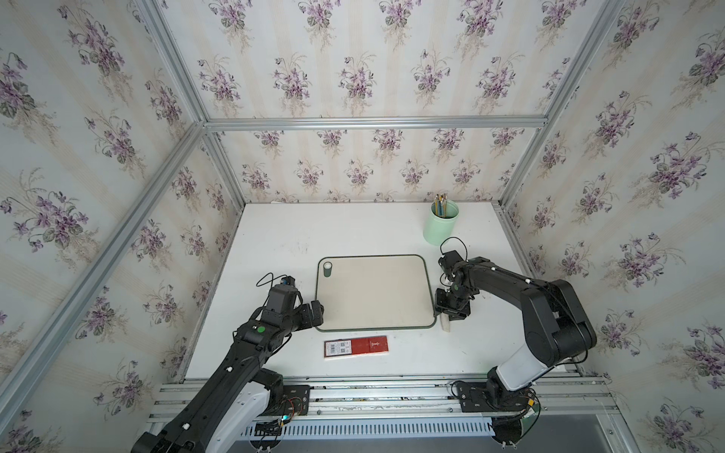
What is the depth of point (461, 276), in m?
0.698
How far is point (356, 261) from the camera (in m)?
1.031
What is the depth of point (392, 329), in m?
0.874
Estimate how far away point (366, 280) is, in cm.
97.6
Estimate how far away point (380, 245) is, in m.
1.107
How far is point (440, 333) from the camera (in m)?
0.873
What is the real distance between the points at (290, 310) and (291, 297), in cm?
3.3
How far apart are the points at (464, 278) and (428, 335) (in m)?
0.278
